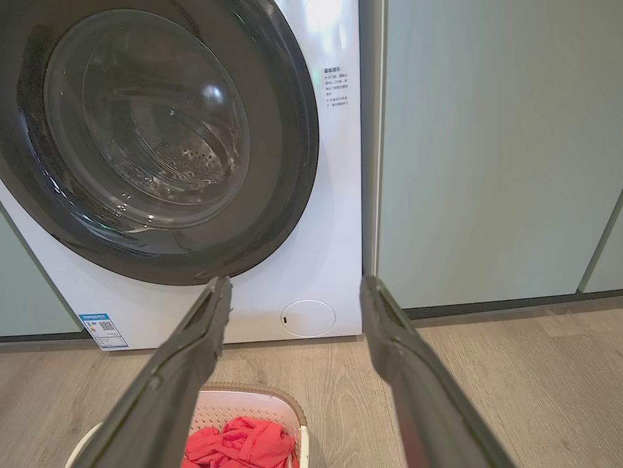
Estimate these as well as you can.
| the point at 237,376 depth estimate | 0.657 metres. |
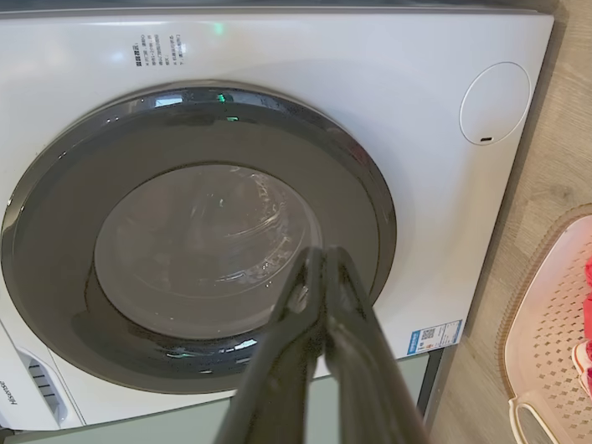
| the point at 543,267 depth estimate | 0.431 metres. |
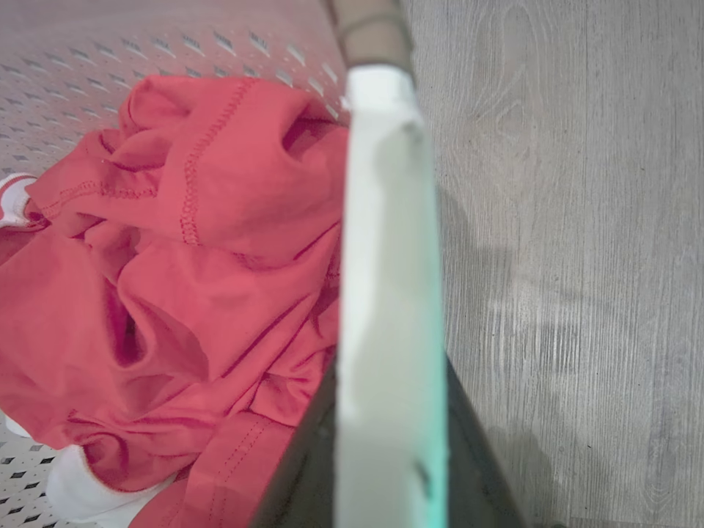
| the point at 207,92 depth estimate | 0.121 metres. |
